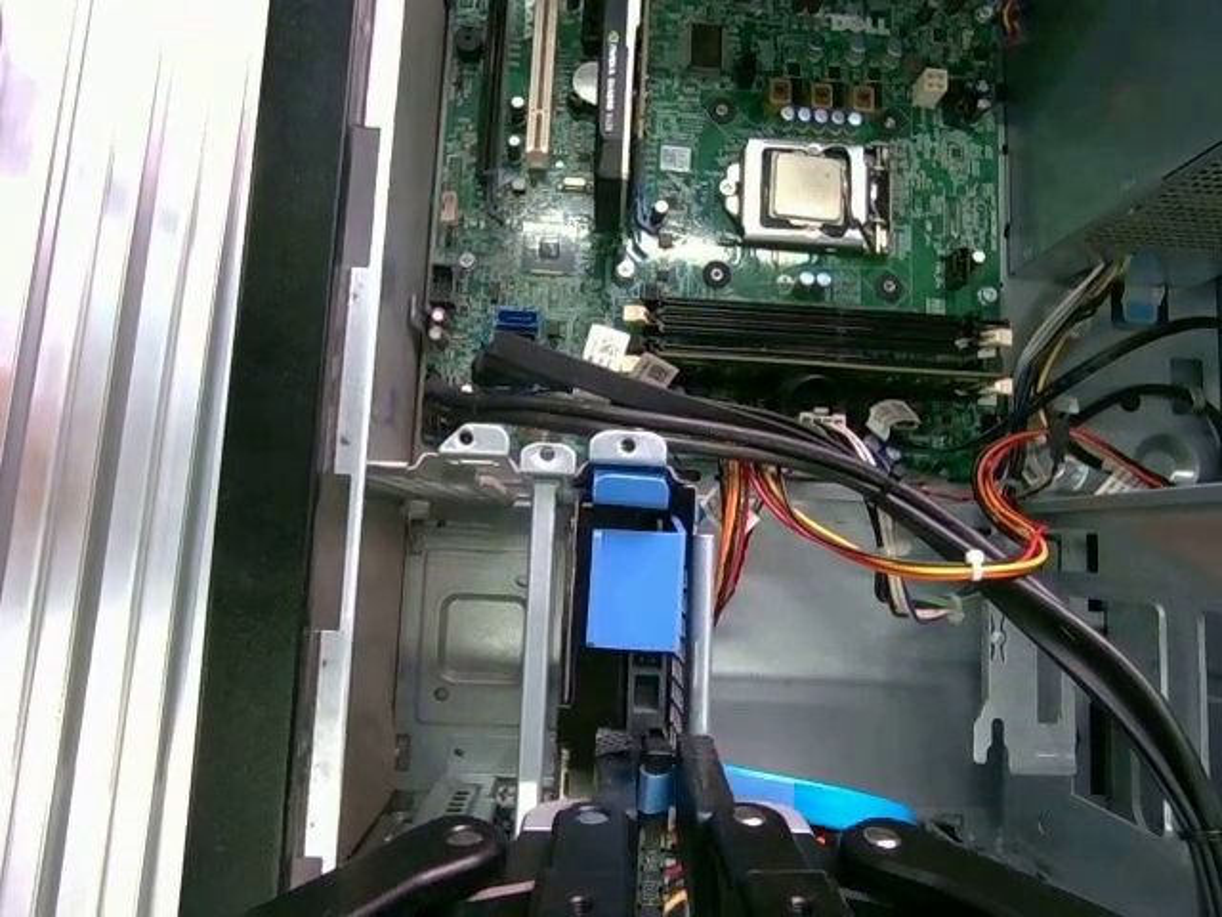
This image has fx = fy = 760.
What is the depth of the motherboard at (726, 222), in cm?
33.1
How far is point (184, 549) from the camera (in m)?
0.317
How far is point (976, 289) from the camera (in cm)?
32.6
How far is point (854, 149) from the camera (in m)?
0.325
